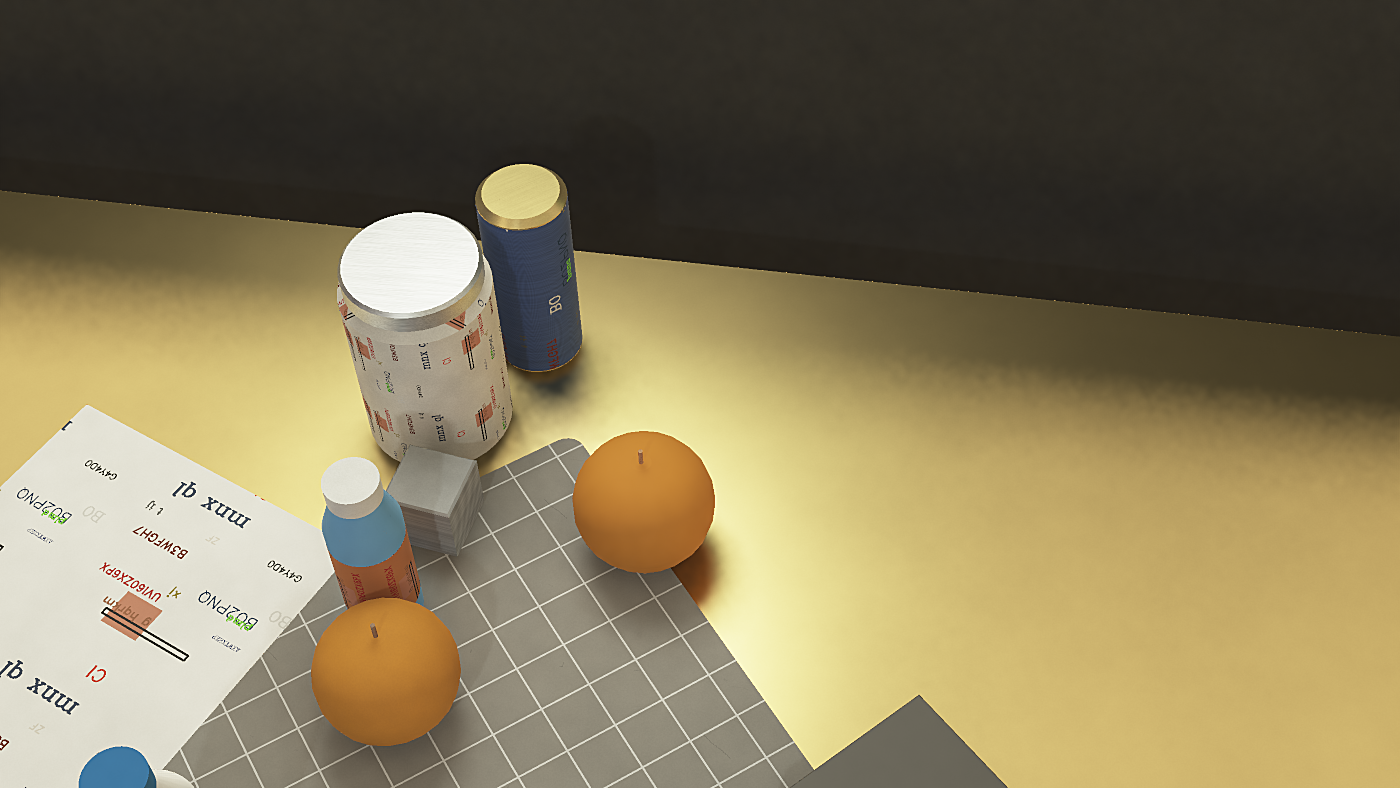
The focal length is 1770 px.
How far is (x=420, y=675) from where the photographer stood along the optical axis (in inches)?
35.38

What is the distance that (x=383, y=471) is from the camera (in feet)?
3.467

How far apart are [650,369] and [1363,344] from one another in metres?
0.446

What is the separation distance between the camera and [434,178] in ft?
4.210

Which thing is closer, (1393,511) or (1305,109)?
(1393,511)

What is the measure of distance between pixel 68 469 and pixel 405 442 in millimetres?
209

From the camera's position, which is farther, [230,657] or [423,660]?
[230,657]

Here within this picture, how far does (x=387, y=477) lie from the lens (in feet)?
3.457

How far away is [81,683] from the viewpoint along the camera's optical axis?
0.968 metres

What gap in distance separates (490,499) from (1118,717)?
377 millimetres

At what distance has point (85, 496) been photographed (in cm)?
104.8

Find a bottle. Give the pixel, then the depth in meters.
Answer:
(367, 535), 0.915 meters

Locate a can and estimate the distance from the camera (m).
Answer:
(531, 265), 1.024 m

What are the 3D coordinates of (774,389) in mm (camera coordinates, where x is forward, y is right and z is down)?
(1091, 46, -3)

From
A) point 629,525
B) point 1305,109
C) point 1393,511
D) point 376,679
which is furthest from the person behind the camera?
point 1305,109

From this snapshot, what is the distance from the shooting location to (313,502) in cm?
104.3

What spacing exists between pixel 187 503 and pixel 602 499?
26.3 cm

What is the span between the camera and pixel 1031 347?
3.639ft

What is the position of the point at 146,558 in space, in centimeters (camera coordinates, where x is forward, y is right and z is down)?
(101.9, -31.9, 9.5)
